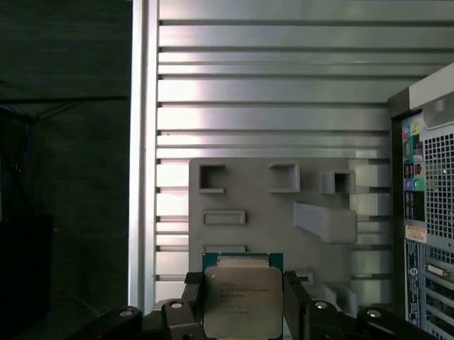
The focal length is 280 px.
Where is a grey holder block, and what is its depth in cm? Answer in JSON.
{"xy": [335, 226], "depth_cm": 24.1}
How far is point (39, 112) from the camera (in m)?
1.163
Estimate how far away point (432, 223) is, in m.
0.318
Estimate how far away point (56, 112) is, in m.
1.177
